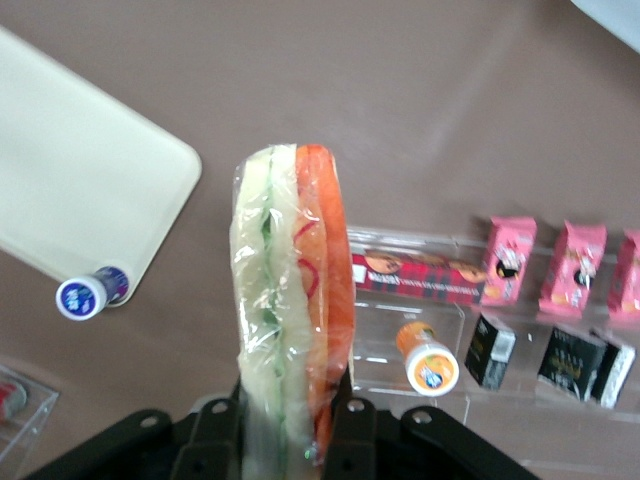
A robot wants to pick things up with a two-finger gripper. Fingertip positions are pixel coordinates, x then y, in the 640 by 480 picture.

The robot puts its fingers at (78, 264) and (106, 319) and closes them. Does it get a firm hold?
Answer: Yes

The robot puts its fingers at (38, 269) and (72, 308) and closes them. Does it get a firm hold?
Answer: No

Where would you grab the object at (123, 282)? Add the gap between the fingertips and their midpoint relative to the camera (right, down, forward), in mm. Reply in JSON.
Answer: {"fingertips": [[77, 268], [106, 316]], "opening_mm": 74, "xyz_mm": [-309, 70, 509]}

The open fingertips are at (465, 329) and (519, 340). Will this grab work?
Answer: Yes

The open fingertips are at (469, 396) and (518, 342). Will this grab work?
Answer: No

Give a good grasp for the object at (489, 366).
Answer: [[464, 376], [511, 322]]

